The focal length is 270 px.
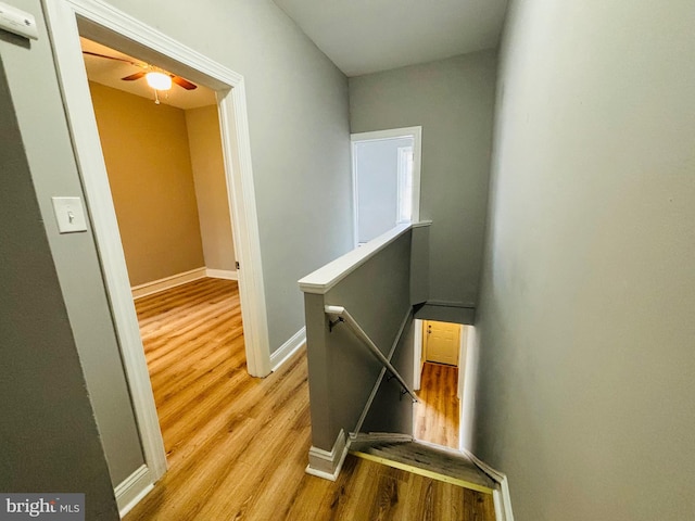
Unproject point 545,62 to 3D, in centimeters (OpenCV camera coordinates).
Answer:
(83, -83, 112)

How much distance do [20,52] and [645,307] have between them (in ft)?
5.66

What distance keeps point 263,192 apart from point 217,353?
1522mm

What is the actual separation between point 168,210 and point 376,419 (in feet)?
14.4

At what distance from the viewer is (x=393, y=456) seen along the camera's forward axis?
5.51 ft

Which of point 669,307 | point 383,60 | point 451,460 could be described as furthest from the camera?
point 383,60

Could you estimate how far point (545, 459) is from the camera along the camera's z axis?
33.7 inches

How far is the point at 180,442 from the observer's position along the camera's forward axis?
1537mm

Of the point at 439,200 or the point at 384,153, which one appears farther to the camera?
the point at 384,153

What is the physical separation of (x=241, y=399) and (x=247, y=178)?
5.03ft

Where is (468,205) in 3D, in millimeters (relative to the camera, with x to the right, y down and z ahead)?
(1512, -685, 3354)

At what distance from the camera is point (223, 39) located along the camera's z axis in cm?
164

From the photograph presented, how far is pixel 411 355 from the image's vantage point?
4.22 meters

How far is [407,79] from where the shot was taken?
3.29 metres

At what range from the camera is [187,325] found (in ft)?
9.94

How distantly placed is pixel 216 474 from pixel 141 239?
389 centimetres

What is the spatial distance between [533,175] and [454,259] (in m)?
2.44

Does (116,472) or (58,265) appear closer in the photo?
(58,265)

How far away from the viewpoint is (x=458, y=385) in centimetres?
507

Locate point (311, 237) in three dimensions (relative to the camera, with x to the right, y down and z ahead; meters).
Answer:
(-0.37, -0.24, 2.76)

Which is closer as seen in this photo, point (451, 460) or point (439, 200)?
point (451, 460)

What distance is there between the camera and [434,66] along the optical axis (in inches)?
125

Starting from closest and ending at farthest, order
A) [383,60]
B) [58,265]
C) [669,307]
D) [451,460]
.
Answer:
1. [669,307]
2. [58,265]
3. [451,460]
4. [383,60]
